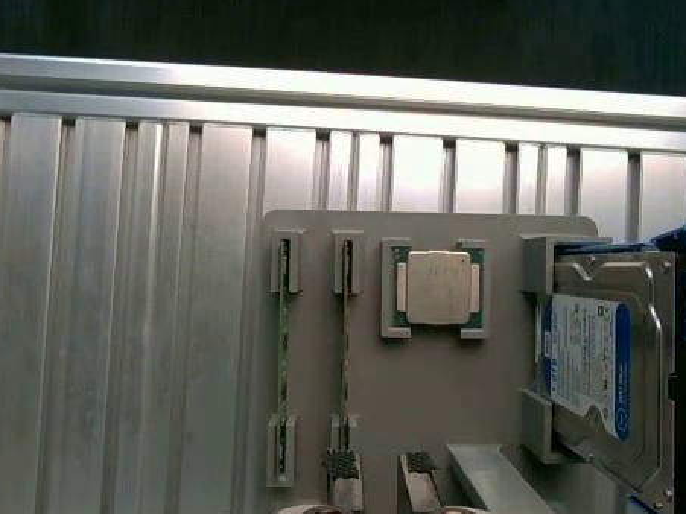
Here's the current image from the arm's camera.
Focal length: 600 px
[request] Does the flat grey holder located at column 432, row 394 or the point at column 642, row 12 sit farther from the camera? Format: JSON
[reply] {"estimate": "point at column 642, row 12"}
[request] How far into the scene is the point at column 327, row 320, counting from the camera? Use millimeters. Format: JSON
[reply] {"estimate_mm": 365}
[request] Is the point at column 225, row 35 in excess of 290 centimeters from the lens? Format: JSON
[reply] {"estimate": false}
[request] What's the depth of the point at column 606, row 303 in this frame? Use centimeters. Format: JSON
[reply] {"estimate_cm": 27.2}
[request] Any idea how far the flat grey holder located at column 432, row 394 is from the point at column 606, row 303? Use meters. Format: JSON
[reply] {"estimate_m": 0.130}
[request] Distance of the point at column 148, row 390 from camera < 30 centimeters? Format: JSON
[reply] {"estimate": false}
